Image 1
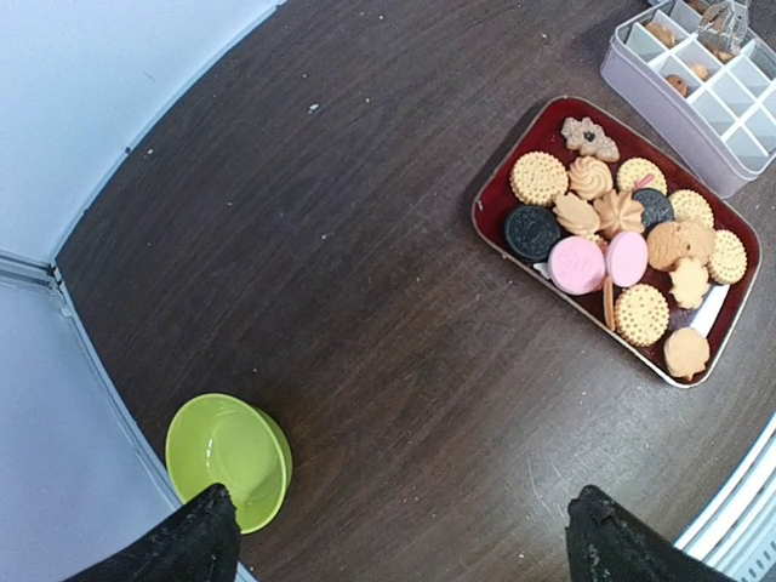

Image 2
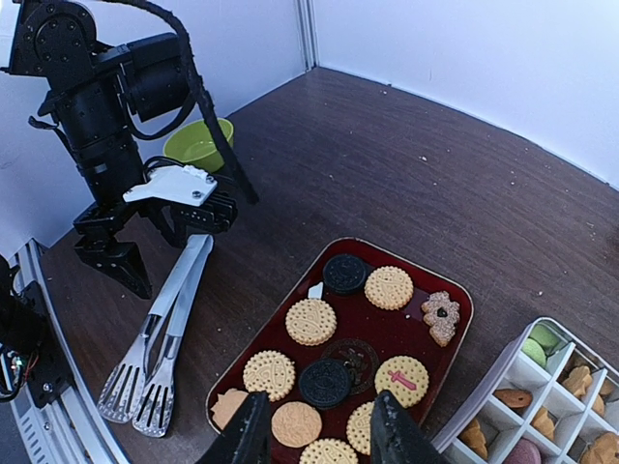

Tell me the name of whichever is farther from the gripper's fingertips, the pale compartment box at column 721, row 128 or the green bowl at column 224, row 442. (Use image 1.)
the pale compartment box
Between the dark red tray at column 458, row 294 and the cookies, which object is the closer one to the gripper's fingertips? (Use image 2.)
the cookies
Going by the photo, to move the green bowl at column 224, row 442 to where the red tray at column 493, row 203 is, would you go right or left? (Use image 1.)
right
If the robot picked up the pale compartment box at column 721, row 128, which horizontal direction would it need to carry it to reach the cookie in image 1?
left
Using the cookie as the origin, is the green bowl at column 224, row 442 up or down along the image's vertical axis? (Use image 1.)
down
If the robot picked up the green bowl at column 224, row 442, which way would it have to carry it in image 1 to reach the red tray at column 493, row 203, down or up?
up
